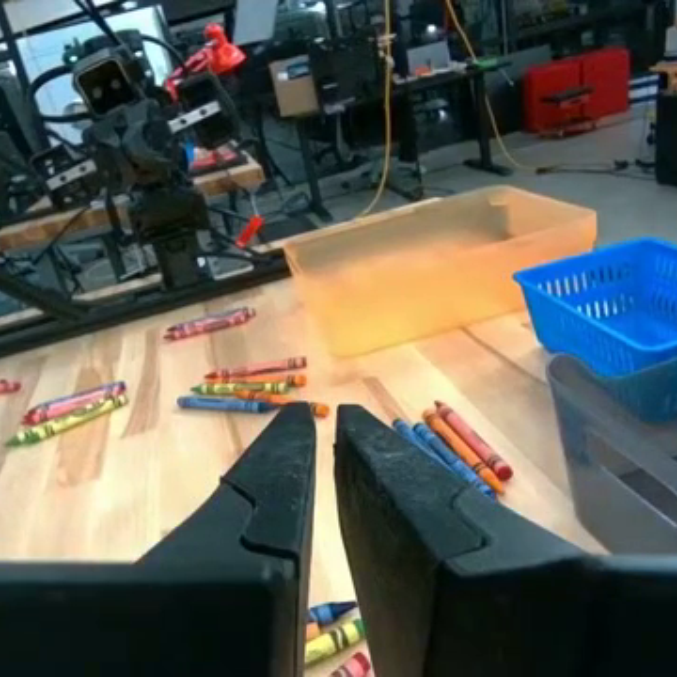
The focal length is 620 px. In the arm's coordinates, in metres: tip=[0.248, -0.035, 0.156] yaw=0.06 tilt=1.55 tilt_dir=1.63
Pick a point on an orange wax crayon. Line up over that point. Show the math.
Orange wax crayon: at (433, 420)
Going straight down, the gripper lands: below the picture
Error right in the picture ≈ 0.056 m
Error up in the picture ≈ 0.255 m
Picture right, in the arm's axes = (cos(yaw), sin(yaw)) = (cos(0.06), sin(0.06)) = (0.998, 0.060)
Picture up, in the arm's axes = (-sin(yaw), cos(yaw)) = (-0.060, 0.998)
Move = error right × picture right + error up × picture up = 0.056 × (0.998, 0.060) + 0.255 × (-0.060, 0.998) = (0.041, 0.258) m
New position = tip + move = (0.248, -0.035) + (0.041, 0.258) = (0.289, 0.223) m
Length of the move = √(0.041² + 0.258²) = 0.261 m
Lined up before moving (within 0.02 m)? 0.261 ≥ 0.02, so no
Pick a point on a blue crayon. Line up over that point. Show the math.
Blue crayon: at (190, 403)
Going straight down, the gripper lands: below the picture
Error right in the picture ≈ -0.121 m
Error up in the picture ≈ 0.354 m
Picture right, in the arm's axes = (cos(yaw), sin(yaw)) = (cos(0.06), sin(0.06)) = (0.998, 0.060)
Picture up, in the arm's axes = (-sin(yaw), cos(yaw)) = (-0.060, 0.998)
Move = error right × picture right + error up × picture up = -0.121 × (0.998, 0.060) + 0.354 × (-0.060, 0.998) = (-0.142, 0.346) m
New position = tip + move = (0.248, -0.035) + (-0.142, 0.346) = (0.106, 0.311) m
Length of the move = √((-0.142)² + 0.346²) = 0.374 m
Lined up before moving (within 0.02 m)? 0.374 ≥ 0.02, so no
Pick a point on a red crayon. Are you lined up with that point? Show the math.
Red crayon: at (499, 467)
Going straight down, the gripper lands: below the picture
Error right in the picture ≈ 0.079 m
Error up in the picture ≈ 0.194 m
Picture right, in the arm's axes = (cos(yaw), sin(yaw)) = (cos(0.06), sin(0.06)) = (0.998, 0.060)
Picture up, in the arm's axes = (-sin(yaw), cos(yaw)) = (-0.060, 0.998)
Move = error right × picture right + error up × picture up = 0.079 × (0.998, 0.060) + 0.194 × (-0.060, 0.998) = (0.067, 0.198) m
New position = tip + move = (0.248, -0.035) + (0.067, 0.198) = (0.315, 0.163) m
Length of the move = √(0.067² + 0.198²) = 0.209 m
Lined up (within 0.02 m)? 0.209 ≥ 0.02, so no
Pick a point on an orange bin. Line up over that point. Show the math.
Orange bin: at (403, 273)
Going straight down, the gripper lands: below the picture
Error right in the picture ≈ 0.070 m
Error up in the picture ≈ 0.382 m
Picture right, in the arm's axes = (cos(yaw), sin(yaw)) = (cos(0.06), sin(0.06)) = (0.998, 0.060)
Picture up, in the arm's axes = (-sin(yaw), cos(yaw)) = (-0.060, 0.998)
Move = error right × picture right + error up × picture up = 0.070 × (0.998, 0.060) + 0.382 × (-0.060, 0.998) = (0.047, 0.385) m
New position = tip + move = (0.248, -0.035) + (0.047, 0.385) = (0.295, 0.350) m
Length of the move = √(0.047² + 0.385²) = 0.388 m
Lined up before moving (within 0.02 m)? 0.388 ≥ 0.02, so no
